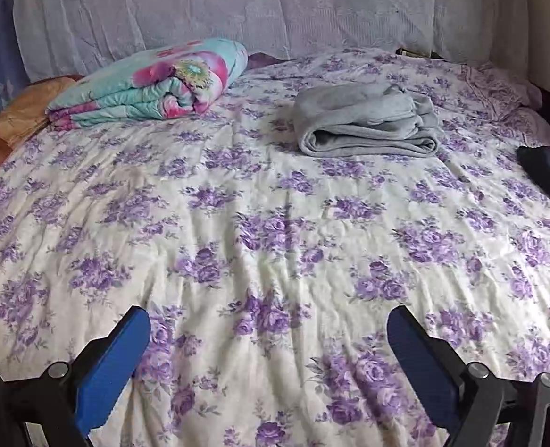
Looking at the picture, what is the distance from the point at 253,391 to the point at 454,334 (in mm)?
151

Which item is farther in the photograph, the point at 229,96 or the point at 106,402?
the point at 229,96

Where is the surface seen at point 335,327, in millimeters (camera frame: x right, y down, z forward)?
(43, 74, 195)

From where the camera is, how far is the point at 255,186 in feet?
1.116

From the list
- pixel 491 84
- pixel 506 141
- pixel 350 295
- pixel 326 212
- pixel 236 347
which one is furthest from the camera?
pixel 491 84

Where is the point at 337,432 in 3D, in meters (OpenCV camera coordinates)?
(0.037, 0.121, 0.135)

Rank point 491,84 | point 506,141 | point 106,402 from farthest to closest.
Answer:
point 491,84, point 506,141, point 106,402

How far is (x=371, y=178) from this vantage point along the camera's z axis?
35.3 cm

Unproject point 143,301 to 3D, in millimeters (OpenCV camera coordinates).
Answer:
(-101, 60, 201)

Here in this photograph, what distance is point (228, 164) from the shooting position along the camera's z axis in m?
0.381

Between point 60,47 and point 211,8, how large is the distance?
1.923 ft

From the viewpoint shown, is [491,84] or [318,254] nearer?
[318,254]

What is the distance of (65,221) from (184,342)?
0.223 metres

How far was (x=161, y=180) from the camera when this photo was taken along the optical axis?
329mm

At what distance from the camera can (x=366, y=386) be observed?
157 mm

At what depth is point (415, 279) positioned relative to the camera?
0.736 feet

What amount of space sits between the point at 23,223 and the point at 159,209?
20.0 centimetres

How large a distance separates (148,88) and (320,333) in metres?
0.554

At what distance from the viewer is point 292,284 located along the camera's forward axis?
0.227 meters

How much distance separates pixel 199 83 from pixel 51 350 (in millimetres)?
505

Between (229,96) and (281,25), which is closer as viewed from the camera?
(229,96)

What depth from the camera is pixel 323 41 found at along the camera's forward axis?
2.459 feet

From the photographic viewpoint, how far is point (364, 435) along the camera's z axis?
0.131m
